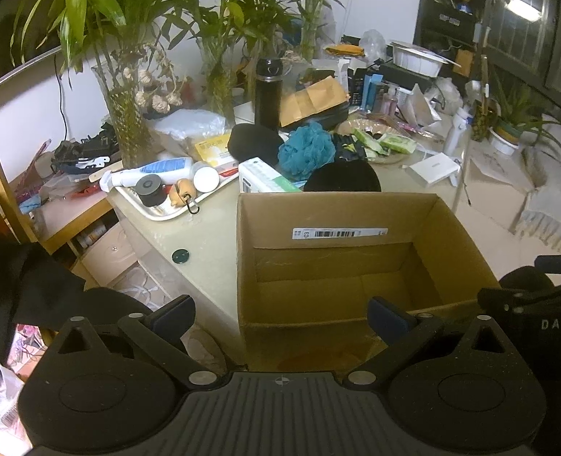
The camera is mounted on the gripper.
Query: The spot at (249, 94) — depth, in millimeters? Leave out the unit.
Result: 938
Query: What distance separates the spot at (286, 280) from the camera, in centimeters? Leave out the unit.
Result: 39.6
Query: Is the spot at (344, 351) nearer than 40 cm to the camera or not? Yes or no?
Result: yes
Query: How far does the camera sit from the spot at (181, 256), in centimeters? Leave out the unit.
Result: 43.5
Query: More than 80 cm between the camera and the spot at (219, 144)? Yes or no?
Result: no
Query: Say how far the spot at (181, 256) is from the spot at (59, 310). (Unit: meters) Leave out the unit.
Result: 0.260
